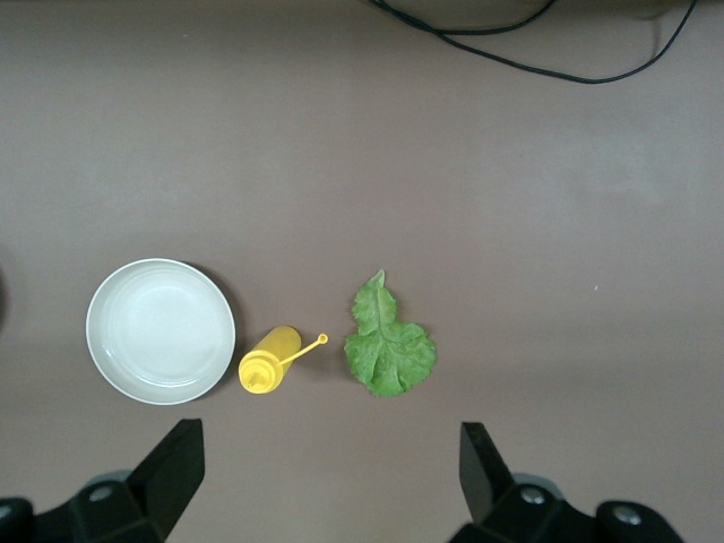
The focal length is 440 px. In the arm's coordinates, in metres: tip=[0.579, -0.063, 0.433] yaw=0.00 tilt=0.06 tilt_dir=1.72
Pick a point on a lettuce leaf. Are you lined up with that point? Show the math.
Lettuce leaf: at (389, 342)
Where the gripper would land: (356, 298)
Gap right in the image ≈ 0.044 m
Gap up in the image ≈ -0.059 m
Image right, in the arm's axes = (cos(yaw), sin(yaw)) = (cos(0.00), sin(0.00)) = (1.000, 0.000)
Image up, in the arm's axes = (-sin(yaw), cos(yaw)) = (0.000, 1.000)
Move = gap right · image right + gap up · image up = 0.044 · (1.000, 0.000) + (-0.059) · (0.000, 1.000) = (0.044, -0.059) m
Target = tip + move = (0.579, -0.063) + (0.044, -0.059) = (0.623, -0.122) m
Length of the move = √(0.044² + (-0.059)²) = 0.074 m
Lined up (within 0.02 m)? 0.074 ≥ 0.02, so no
